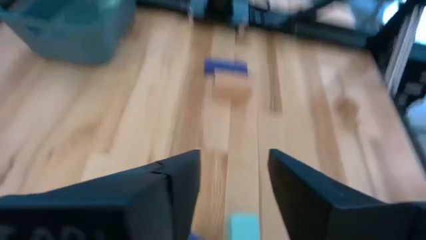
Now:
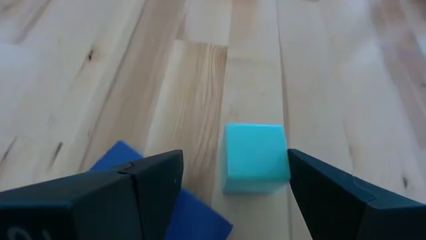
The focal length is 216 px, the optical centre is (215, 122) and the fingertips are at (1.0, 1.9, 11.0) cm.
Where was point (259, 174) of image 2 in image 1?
out of view
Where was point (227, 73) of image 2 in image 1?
[228, 172]
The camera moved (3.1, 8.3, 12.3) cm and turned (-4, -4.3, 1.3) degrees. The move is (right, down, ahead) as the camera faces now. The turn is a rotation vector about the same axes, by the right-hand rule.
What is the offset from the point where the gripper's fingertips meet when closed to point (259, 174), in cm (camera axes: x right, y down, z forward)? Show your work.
Same point in image 1: out of view, so can't triangulate
Depth ≈ 10.1 cm
Right of the camera = (x − centre x) × depth / focal length = (259 − 215) × 10.1 / 216 = 2.1 cm
Down from the camera = (y − centre y) × depth / focal length = (174 − 122) × 10.1 / 216 = 2.4 cm
From the fingertips = (right, down, depth) − fingertips = (2.1, 2.4, 10.1) − (1.0, 1.9, 11.0) = (1.1, 0.5, -0.9) cm
If I closed now, would that point be between the fingertips? yes
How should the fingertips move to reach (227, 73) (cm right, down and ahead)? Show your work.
Same point in image 1: (228, 172)
Lens distortion: small
Corrected for the turn = (228, 172) rotated by (4, 4.3, -1.3) degrees = (245, 156)
Shift in y = 156 − 73 = 83 px
Pixels from centre = 156 − 122 = 34 px
Depth = (focal length × move down − pixels from centre × move ahead) / shift = (216 × 8.3 − 34 × 12.3) / 83 = (1792.8 − 418.2) / 83 = 1374.6 / 83 = 16.6 cm
Right of the camera = (x − centre x) × depth / focal length = (227 − 215) × 16.6 / 216 = 0.9 cm
Down from the camera = (y − centre y) × depth / focal length = (73 − 122) × 16.6 / 216 = -3.8 cm
From the fingertips = (right, down, depth) − fingertips = (0.9, -3.8, 16.6) − (1.0, 1.9, 11.0) = (-0.1, -5.7, 5.6) cm
If I closed now, would that point be between the fingertips? no
